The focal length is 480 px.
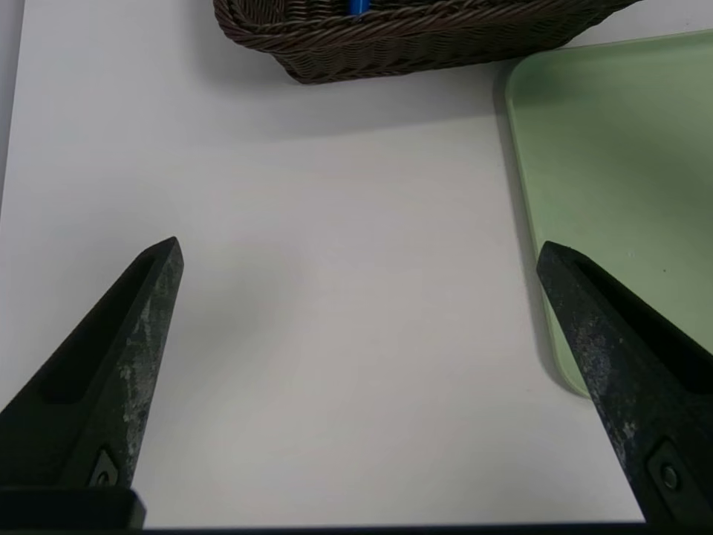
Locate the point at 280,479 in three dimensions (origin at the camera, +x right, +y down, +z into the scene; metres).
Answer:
(-0.052, 0.145, 0.322)

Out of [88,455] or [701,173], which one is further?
[701,173]

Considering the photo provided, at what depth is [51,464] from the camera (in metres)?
0.061

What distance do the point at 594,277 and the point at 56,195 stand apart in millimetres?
420

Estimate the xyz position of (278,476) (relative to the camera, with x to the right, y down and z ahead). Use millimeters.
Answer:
(-53, 143, 323)

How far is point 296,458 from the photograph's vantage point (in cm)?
32.5

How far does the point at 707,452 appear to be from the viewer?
0.234ft

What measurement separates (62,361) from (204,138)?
35.1 centimetres

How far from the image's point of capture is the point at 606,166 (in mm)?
369

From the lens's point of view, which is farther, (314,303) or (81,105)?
(81,105)

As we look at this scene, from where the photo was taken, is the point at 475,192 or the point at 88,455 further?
the point at 475,192

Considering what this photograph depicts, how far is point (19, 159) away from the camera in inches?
15.78

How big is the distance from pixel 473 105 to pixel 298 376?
252 mm

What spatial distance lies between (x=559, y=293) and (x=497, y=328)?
9.08 inches

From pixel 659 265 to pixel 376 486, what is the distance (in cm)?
24.9

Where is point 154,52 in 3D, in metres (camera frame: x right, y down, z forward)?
(-0.184, -0.195, 0.423)

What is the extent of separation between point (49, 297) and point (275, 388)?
0.199 metres

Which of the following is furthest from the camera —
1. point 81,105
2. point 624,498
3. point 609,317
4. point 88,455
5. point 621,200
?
point 81,105

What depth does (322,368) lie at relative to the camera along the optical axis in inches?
13.43

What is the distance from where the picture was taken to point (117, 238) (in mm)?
376

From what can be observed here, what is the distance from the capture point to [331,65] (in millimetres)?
369

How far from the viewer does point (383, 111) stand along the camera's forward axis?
39.4 cm

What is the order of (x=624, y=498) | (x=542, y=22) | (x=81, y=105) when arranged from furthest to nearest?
1. (x=81, y=105)
2. (x=542, y=22)
3. (x=624, y=498)
